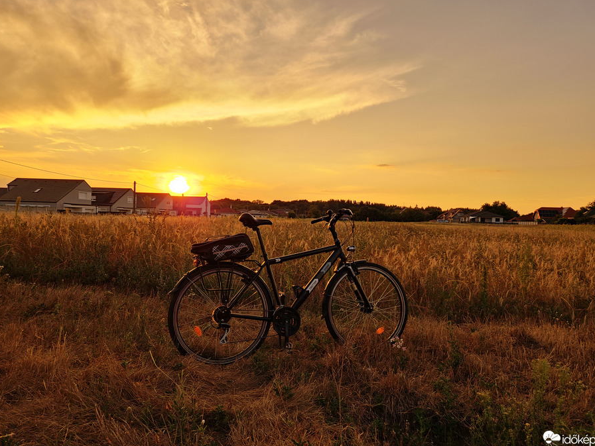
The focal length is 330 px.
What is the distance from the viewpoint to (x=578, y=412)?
8.74ft

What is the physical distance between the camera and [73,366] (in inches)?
125

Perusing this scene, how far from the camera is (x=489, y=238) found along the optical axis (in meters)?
15.1

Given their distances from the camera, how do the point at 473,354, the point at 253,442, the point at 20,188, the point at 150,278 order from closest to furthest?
1. the point at 253,442
2. the point at 473,354
3. the point at 150,278
4. the point at 20,188

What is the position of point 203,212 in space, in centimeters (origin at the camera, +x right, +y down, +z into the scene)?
(-2217, -243, 7721)

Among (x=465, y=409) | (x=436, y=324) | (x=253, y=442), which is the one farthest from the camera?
(x=436, y=324)

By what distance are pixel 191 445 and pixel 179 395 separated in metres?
0.44

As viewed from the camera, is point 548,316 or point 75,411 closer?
point 75,411

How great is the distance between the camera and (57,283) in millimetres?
5889

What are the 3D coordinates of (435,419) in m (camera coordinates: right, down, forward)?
(1.15, 1.64, 2.70)

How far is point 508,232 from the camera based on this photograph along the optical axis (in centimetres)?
2397

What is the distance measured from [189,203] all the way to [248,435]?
7918 cm

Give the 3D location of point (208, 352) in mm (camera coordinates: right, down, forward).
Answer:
(-1008, 1481, 3686)

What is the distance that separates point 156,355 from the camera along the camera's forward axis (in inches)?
134

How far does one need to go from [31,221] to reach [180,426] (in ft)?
30.5

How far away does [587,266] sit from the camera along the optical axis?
22.6 feet

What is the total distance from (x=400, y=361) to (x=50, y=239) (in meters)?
7.75

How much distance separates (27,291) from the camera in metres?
5.10

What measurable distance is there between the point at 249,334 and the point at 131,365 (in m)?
1.33

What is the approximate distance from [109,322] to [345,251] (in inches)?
125

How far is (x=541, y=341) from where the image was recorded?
4.01 m

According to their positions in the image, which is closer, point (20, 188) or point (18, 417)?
point (18, 417)
